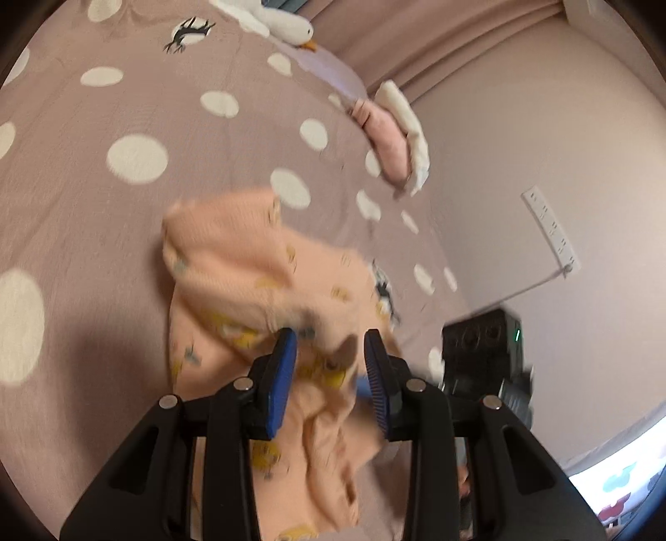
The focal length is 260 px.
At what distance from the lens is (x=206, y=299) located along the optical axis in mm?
113

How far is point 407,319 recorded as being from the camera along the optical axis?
373 mm

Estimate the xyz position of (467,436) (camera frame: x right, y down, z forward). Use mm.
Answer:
(45, 54, 63)

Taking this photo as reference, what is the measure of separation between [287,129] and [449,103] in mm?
1276

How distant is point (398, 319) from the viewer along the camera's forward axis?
355 millimetres

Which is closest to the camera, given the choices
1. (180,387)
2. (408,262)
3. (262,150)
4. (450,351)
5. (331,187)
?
(180,387)

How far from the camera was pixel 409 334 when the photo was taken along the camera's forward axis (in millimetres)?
356

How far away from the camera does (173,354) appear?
0.12 metres

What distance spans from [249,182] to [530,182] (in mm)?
1185

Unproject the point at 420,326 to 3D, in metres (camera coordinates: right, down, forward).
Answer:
(0.143, 0.087, 0.390)

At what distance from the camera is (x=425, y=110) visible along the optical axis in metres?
1.24

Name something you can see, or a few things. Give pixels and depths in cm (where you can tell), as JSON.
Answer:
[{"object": "power strip", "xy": [549, 229], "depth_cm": 78.5}, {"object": "white goose toy", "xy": [283, 25]}]

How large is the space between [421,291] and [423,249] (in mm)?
167

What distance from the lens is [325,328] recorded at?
12.5 cm

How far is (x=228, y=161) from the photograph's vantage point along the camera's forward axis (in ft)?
0.86

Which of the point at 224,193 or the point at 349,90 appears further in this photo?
the point at 349,90

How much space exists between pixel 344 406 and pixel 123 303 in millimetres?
152

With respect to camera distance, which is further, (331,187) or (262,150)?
(331,187)
